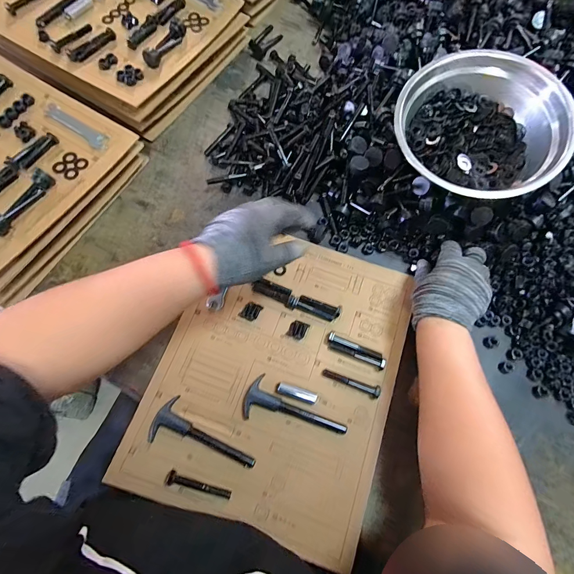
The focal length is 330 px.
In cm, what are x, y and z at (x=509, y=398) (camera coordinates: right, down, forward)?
(30.2, 15.1, 44.8)

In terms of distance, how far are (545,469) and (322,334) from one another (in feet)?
1.08

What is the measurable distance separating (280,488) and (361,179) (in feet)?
1.42

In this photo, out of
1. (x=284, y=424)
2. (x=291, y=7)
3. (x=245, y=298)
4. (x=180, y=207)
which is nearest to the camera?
(x=284, y=424)

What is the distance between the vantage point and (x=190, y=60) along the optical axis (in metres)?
0.55

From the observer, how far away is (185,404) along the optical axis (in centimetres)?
42.0

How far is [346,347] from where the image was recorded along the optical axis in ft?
1.49

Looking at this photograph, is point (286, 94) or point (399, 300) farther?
point (286, 94)

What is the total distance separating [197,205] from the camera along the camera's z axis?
52.2cm

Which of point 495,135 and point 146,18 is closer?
point 495,135

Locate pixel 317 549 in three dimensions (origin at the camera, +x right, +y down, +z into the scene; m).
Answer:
(0.035, 0.299, 0.375)

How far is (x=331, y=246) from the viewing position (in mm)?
509

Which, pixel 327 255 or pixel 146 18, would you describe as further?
pixel 146 18

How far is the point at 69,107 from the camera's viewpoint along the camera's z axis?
505 millimetres

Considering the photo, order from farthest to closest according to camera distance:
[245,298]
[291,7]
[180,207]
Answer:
[291,7]
[180,207]
[245,298]

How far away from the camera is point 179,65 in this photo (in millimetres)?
540

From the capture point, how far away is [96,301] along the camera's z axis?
0.29m

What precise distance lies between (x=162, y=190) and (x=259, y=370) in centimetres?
32.5

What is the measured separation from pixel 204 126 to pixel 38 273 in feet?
1.16

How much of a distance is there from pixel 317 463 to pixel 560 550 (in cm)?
30.6

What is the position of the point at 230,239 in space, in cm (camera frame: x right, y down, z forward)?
(-5.5, -4.7, 32.3)

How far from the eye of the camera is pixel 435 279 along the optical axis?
16.06 inches

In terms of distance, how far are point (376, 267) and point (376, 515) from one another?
32.0 centimetres
